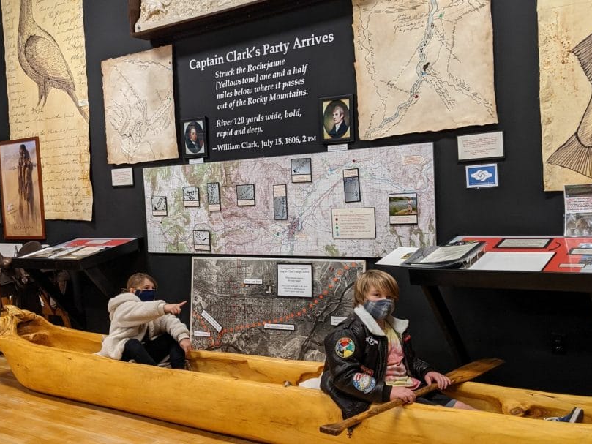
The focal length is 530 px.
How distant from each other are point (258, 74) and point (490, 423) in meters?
2.71

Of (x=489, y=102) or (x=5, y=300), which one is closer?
(x=489, y=102)

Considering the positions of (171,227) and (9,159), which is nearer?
(171,227)

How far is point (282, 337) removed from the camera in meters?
3.73

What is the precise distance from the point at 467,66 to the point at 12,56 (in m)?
4.39

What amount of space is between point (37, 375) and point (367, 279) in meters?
2.42

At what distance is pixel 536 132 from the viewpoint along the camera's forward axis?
9.49 ft

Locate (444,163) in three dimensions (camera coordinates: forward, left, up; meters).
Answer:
(3.17, -0.88, 0.35)

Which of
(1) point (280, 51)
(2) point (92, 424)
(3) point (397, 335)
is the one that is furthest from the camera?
(1) point (280, 51)

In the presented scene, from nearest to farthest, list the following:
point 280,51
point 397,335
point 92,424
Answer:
point 397,335 → point 92,424 → point 280,51

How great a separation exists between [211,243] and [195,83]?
1.23m

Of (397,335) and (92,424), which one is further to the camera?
(92,424)

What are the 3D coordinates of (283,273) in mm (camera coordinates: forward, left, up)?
(3744, 87, -365)

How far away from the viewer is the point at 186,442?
284cm

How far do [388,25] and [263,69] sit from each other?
0.97 m

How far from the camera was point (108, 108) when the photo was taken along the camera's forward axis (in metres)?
4.52

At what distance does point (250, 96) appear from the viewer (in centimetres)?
385

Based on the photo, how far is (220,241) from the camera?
4.04m

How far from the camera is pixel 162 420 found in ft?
10.2

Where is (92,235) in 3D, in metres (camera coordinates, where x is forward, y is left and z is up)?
(4.78, 1.82, -0.12)

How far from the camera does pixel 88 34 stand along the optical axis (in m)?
4.65

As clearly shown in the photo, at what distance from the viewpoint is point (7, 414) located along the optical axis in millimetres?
3353

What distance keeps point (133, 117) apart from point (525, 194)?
3040 millimetres
